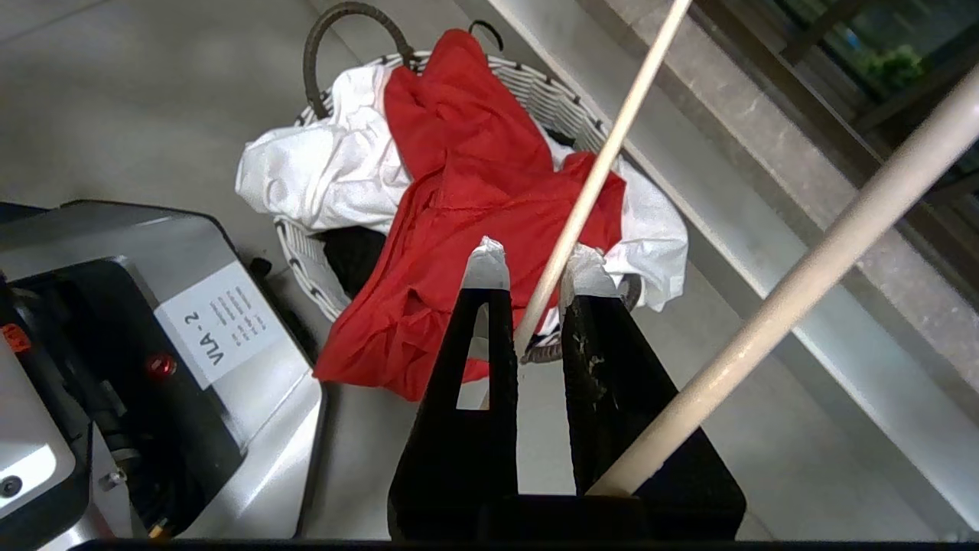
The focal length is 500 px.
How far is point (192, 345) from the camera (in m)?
0.517
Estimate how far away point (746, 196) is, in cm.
72.8
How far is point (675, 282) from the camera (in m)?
0.528
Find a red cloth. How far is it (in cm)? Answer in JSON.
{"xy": [487, 190], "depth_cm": 43.8}
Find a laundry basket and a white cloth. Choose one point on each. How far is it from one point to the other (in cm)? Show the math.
Laundry basket: pixel (552, 104), depth ≈ 58.1 cm
White cloth: pixel (321, 171), depth ≈ 48.1 cm
Offset across the image ≈ 25.5 cm
Depth offset = 58.1 - 48.1 = 10.0 cm
Total distance = sqrt(offset across the image^2 + depth offset^2) = sqrt(25.5^2 + 10.0^2) = 27.4 cm
